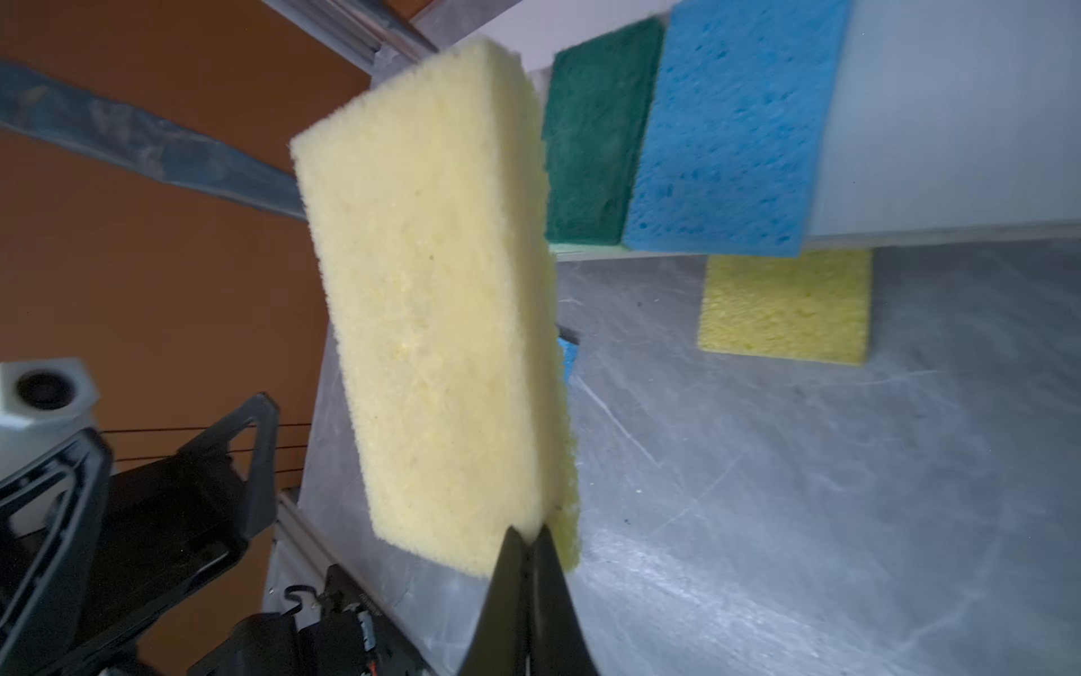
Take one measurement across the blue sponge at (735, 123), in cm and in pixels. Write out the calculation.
Actual span ≈ 7.7 cm
Opposite edges: (652, 107), (819, 140)
Span in pixels = √((819 − 652)² + (140 − 107)²) = 170 px
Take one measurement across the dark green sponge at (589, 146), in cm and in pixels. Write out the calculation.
Actual span ≈ 11.4 cm
Opposite edges: (572, 243), (611, 32)
Span in pixels = √((611 − 572)² + (243 − 32)²) = 215 px
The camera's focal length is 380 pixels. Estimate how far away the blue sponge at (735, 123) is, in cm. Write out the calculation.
Distance = focal length × actual span ÷ span in pixels = 380 × 7.7 ÷ 170 = 17.2 cm
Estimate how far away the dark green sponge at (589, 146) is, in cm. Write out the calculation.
Distance = focal length × actual span ÷ span in pixels = 380 × 11.4 ÷ 215 = 20.1 cm
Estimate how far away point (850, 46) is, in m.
0.160
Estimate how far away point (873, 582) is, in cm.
18.0
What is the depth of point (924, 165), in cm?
14.0
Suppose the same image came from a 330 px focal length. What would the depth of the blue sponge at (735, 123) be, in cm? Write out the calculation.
Distance = focal length × actual span ÷ span in pixels = 330 × 7.7 ÷ 170 = 14.9 cm
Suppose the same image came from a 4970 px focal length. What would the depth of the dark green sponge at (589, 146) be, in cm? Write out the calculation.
Distance = focal length × actual span ÷ span in pixels = 4970 × 11.4 ÷ 215 = 263.5 cm
